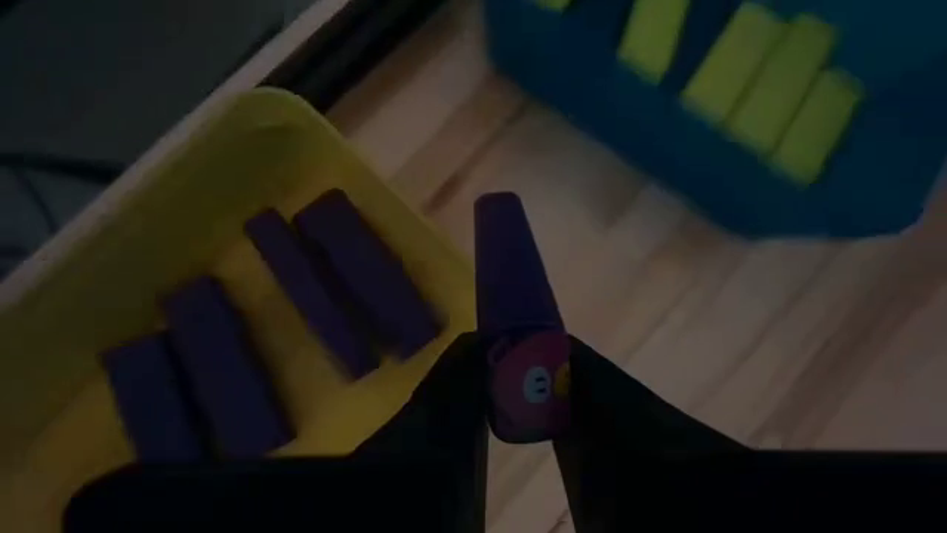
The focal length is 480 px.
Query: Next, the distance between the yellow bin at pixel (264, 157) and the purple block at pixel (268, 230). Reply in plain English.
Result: Straight-line distance, the yellow bin at pixel (264, 157) to the purple block at pixel (268, 230): 3 cm.
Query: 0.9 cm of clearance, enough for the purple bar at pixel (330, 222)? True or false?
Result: False
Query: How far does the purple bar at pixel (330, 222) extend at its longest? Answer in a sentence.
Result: Physically, the purple bar at pixel (330, 222) is about 7 cm in length.
